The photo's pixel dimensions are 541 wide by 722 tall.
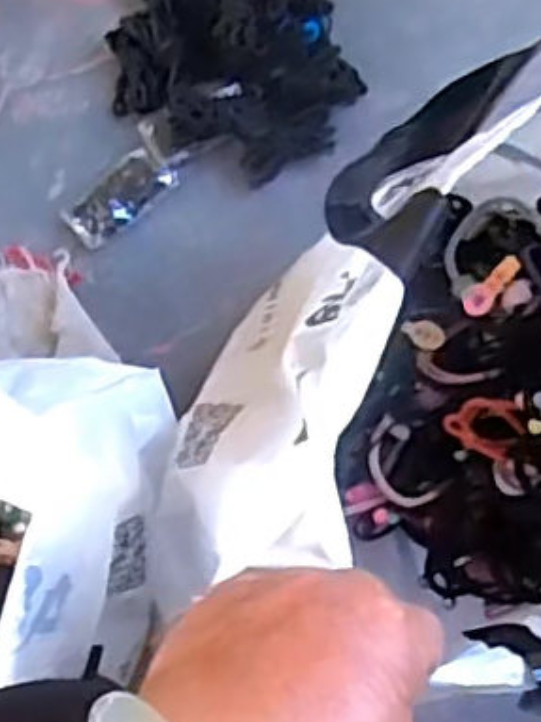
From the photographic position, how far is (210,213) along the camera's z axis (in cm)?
65.7

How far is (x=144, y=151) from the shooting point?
664mm

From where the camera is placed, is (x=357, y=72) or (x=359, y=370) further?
(x=357, y=72)

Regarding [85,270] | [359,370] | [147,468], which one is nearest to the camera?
[359,370]

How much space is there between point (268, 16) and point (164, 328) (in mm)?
204

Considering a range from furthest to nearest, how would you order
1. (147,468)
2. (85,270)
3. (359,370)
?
(85,270) > (147,468) > (359,370)

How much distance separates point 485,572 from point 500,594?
1.4 cm

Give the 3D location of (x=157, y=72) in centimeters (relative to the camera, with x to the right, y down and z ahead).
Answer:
(-7.0, -17.8, 66.8)

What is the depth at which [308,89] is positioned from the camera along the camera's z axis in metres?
0.656

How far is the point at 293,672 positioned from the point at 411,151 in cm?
23.5

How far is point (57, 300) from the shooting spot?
2.089 feet

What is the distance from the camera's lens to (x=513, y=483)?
19.91 inches

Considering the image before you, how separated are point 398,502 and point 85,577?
164mm

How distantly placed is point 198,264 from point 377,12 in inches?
8.16

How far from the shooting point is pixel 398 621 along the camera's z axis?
0.286 meters

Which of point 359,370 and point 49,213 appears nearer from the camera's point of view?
point 359,370

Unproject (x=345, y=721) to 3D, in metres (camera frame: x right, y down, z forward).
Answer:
(0.019, 0.092, 0.265)

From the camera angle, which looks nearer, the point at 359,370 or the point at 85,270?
the point at 359,370

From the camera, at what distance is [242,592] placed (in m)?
0.302

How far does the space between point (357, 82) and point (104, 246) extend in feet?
0.614

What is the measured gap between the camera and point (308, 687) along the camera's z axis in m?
0.265

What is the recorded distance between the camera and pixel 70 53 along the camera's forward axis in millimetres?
691

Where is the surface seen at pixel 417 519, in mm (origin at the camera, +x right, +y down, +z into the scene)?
(75, 81, 538)
